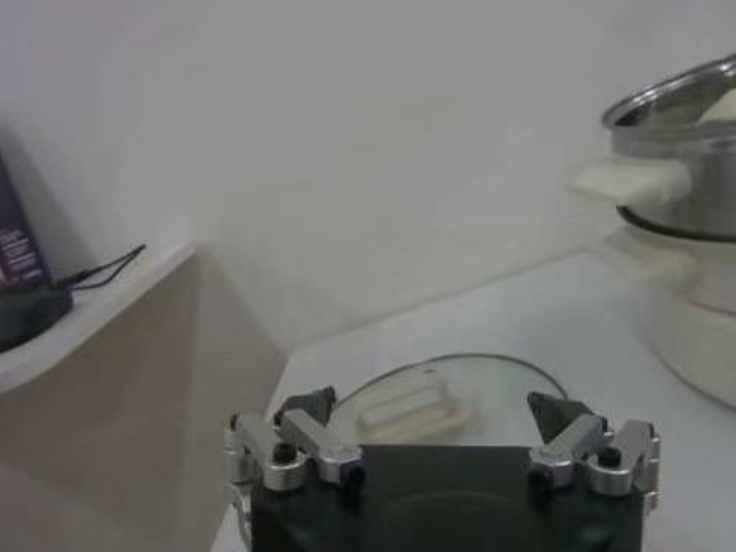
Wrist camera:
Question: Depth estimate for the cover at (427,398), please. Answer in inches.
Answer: approx. 16.6 in

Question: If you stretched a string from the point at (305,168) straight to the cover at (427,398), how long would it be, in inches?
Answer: approx. 15.0 in

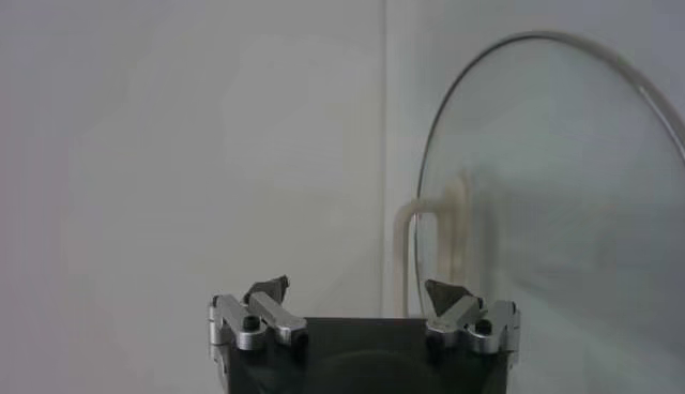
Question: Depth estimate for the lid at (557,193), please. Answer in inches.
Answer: approx. 6.8 in

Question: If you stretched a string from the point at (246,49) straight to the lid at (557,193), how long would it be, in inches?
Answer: approx. 17.9 in

